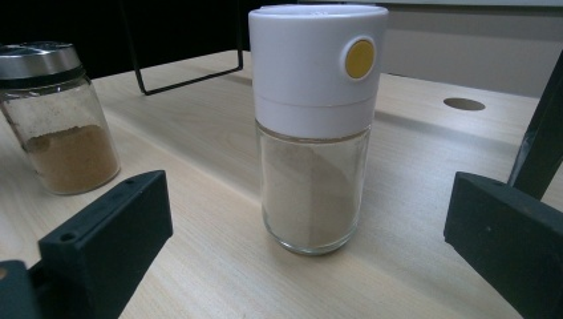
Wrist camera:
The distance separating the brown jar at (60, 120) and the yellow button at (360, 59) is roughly 23 cm.
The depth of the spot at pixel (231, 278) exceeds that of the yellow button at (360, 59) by 5 cm.
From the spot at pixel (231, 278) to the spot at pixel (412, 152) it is 22 cm.
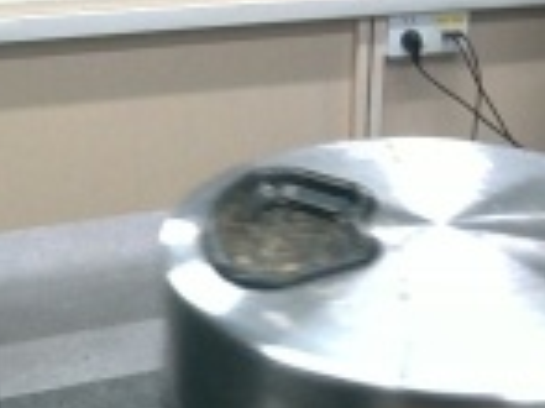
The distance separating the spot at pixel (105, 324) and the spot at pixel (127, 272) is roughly 22 cm.
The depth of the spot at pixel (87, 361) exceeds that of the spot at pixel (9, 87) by 23 cm.
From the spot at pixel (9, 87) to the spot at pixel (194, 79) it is 31 cm.
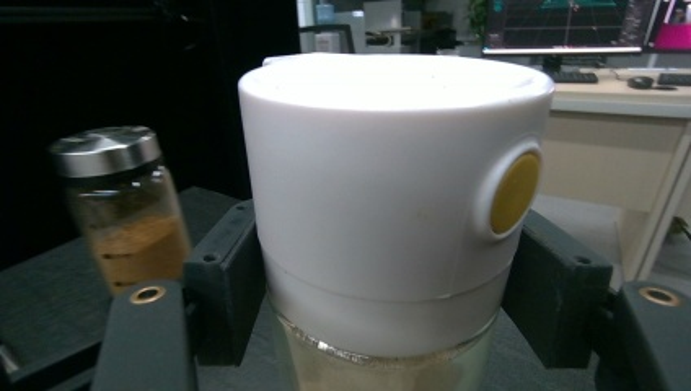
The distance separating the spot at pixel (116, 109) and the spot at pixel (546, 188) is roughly 156 cm.
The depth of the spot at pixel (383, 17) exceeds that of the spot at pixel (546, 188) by 261 cm.
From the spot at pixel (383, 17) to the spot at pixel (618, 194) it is 343 cm.
